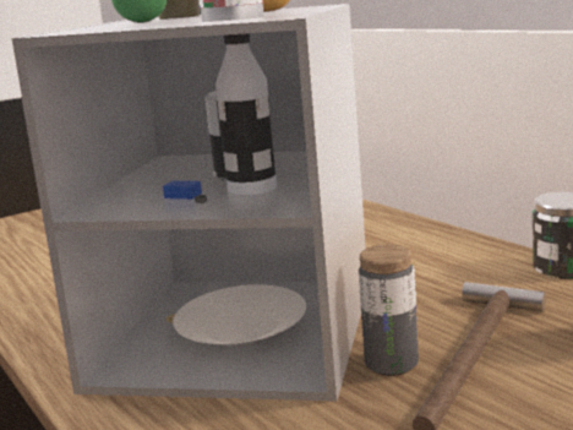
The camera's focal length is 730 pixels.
Question: What's the range from the camera to the jar near (562, 234)? Give it in m.
Answer: ~1.048 m.

Question: Tell me the distance from the viewpoint to the hammer near (471, 348). Give it in m.
Answer: ~0.865 m.

Question: I'd like the distance from the camera to the spot at pixel (201, 401). Give it in m.
Answer: ~0.865 m.

Question: Looking at this photo, is the spot at pixel (369, 152) or the spot at pixel (306, 28) farther from where the picture was taken?
Answer: The spot at pixel (369, 152).

Question: Estimate the camera's range to the spot at pixel (86, 304). Give it in m.
Answer: ~0.916 m.

Question: From where this photo was taken, how far away is the spot at pixel (170, 139)? Give it in m.
Answer: ~1.109 m.

Question: Determine the distance from the jar near (562, 234) to the hammer near (471, 348). Give it in m.
Answer: ~0.287 m.

Question: Are the camera and the spot at pixel (513, 232) separated by more than 0.7 m? (Y/N)
Answer: Y.

